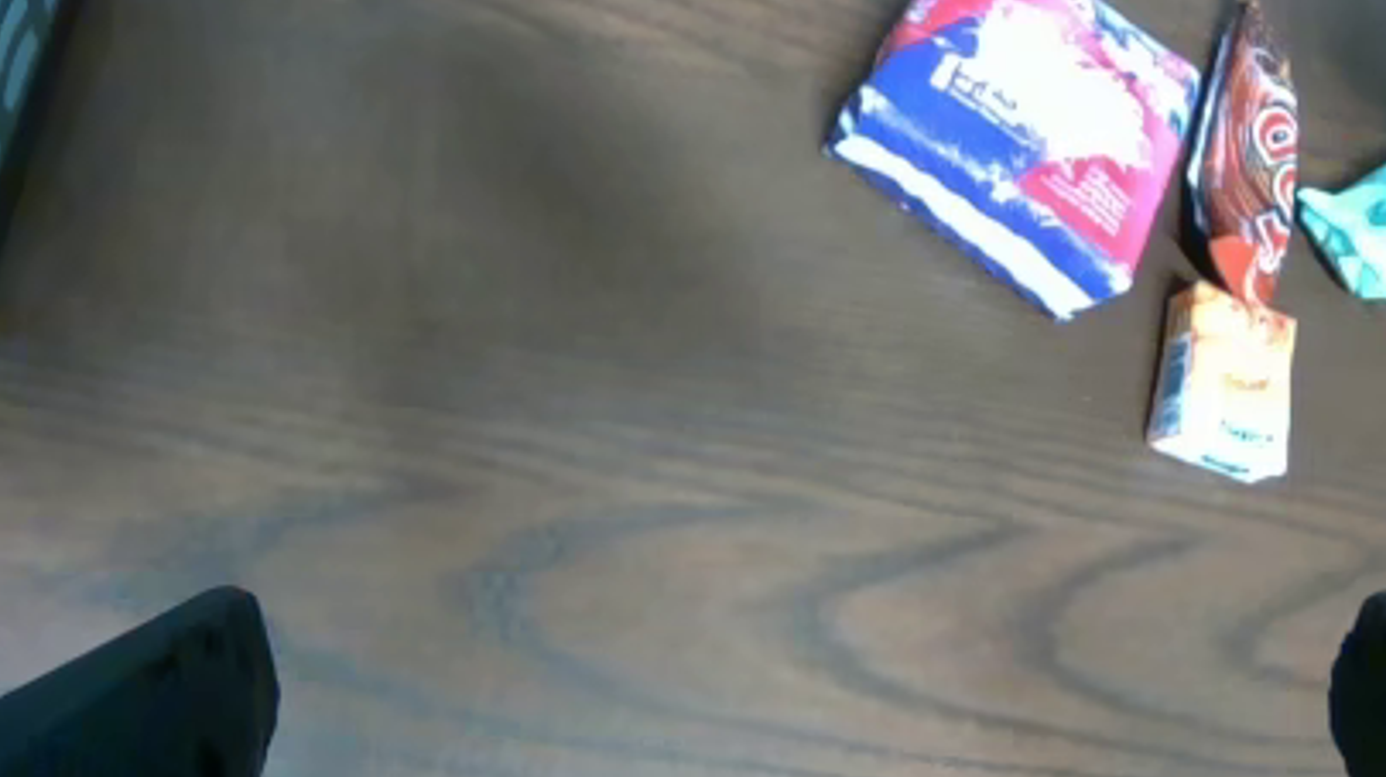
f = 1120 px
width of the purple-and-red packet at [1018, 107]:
13.0 centimeters
